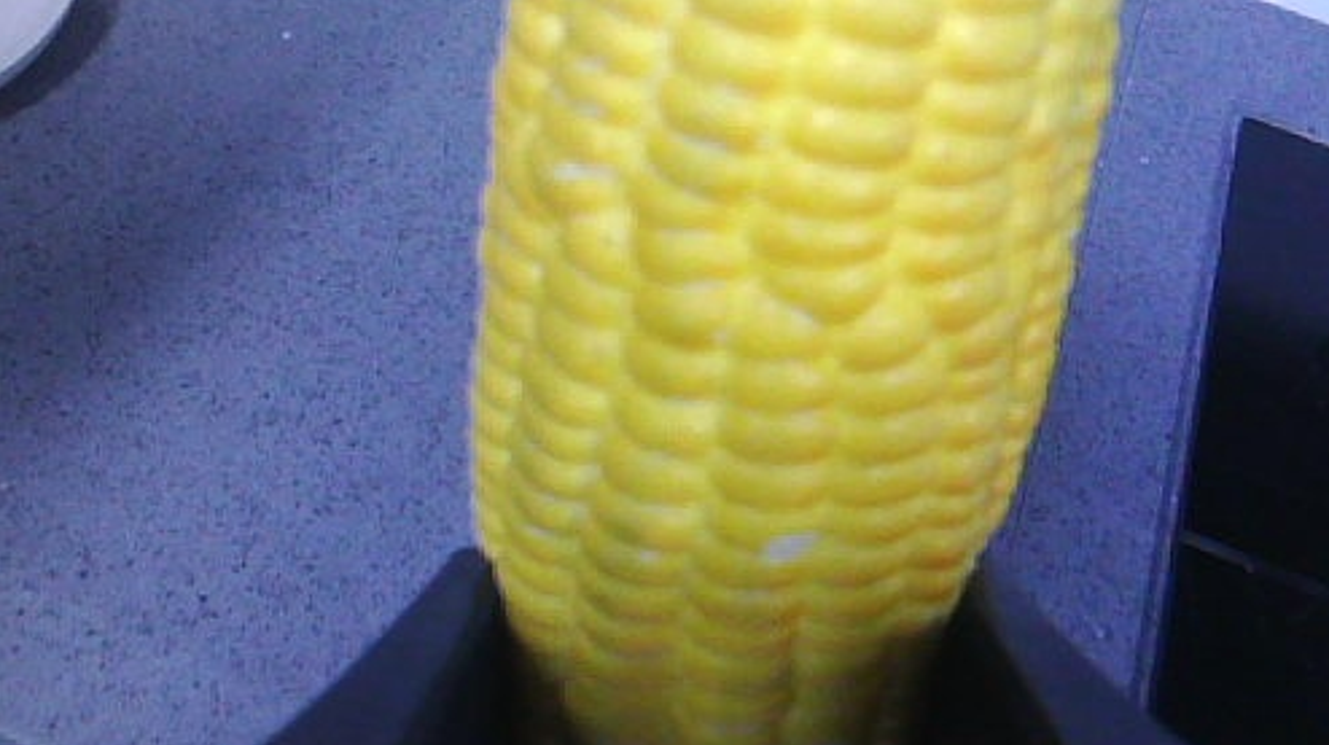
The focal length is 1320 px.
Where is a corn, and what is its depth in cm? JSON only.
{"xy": [800, 87], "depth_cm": 7.9}
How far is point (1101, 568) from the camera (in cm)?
47.5
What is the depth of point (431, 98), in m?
0.547
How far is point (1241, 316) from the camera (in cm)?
55.2
